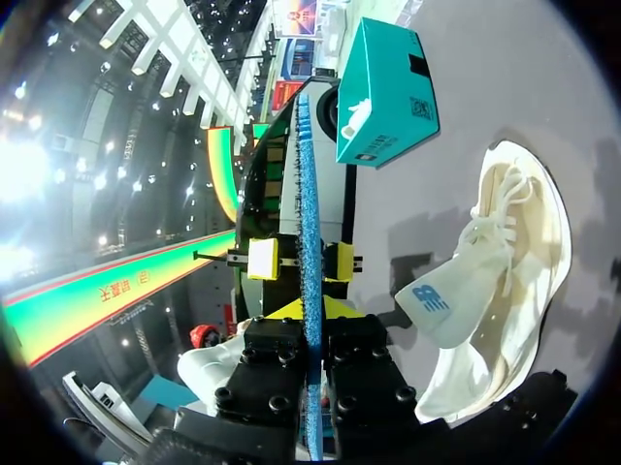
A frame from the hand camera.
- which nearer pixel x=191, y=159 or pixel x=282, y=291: Pixel x=282, y=291.
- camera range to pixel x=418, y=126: 30.9 centimetres.
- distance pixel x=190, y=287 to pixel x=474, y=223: 741.3 centimetres.
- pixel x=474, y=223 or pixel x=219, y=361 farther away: Pixel x=219, y=361.
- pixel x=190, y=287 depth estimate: 576.6 centimetres.
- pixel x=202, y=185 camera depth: 596.4 centimetres.
